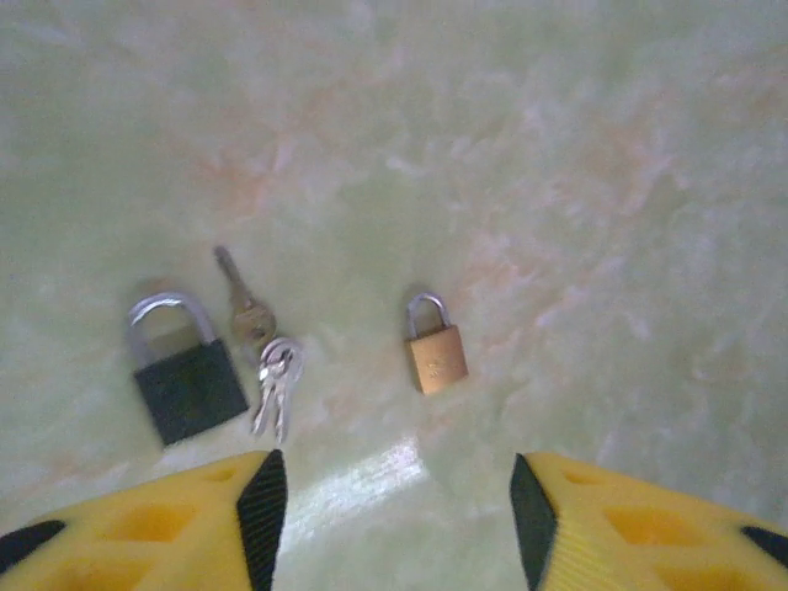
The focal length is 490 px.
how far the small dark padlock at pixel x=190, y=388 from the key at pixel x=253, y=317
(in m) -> Around 0.034 m, point to point.
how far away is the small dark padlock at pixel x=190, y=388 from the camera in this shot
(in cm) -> That's 16.6 cm.
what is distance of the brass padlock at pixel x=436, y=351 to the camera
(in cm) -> Roughly 21.3 cm.
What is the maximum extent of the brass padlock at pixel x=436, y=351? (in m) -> Around 0.043 m, longest side.
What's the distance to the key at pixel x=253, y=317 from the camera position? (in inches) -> It's 7.2 in away.
